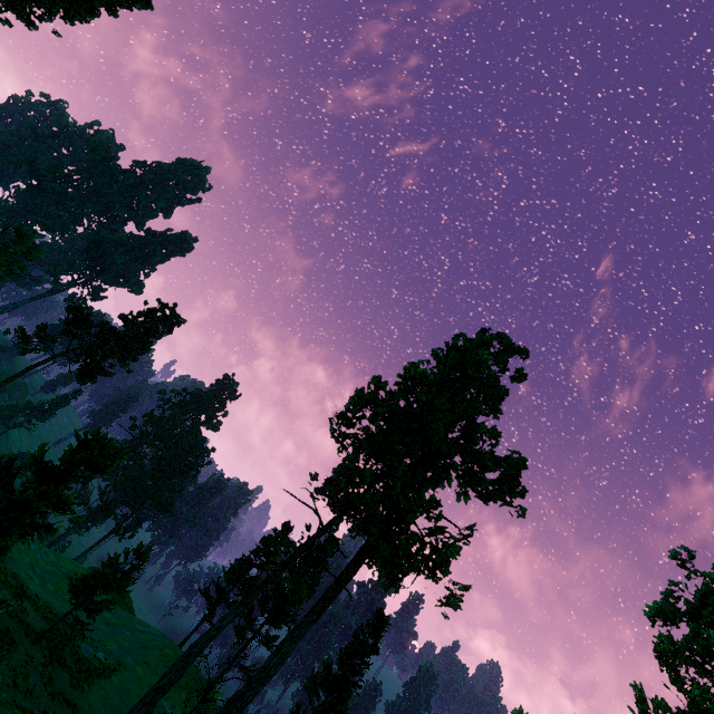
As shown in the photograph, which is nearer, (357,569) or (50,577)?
(357,569)

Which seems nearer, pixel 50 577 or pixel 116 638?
pixel 116 638

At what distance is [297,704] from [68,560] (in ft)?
99.3

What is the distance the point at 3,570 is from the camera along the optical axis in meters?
24.3

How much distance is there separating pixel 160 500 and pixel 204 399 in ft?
64.3

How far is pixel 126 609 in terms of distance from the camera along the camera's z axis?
43.6 metres

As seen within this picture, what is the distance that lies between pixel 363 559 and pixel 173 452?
56.3 m

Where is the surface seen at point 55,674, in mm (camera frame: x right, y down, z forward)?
(-15216, 16003, 18000)

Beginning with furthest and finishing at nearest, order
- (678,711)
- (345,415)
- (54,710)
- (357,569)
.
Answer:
(345,415) → (357,569) → (54,710) → (678,711)

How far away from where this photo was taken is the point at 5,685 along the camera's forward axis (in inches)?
567

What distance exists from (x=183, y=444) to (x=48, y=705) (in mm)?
62684

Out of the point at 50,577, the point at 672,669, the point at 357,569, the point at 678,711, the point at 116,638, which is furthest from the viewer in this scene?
the point at 50,577

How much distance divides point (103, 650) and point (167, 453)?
4808 cm

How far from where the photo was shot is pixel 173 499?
212 ft

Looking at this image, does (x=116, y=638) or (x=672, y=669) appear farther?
(x=116, y=638)

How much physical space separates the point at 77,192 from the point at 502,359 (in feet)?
315

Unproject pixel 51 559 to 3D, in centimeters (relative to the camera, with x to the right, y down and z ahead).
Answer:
(-3189, 2116, 3731)

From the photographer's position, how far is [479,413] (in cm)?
2558

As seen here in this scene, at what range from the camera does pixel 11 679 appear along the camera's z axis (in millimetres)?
14883

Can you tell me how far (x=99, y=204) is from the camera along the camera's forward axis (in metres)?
77.9

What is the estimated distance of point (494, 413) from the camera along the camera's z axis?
1406 inches

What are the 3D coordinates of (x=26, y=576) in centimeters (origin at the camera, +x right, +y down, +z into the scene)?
(-2700, 1789, 2914)

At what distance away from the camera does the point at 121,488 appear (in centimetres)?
6391
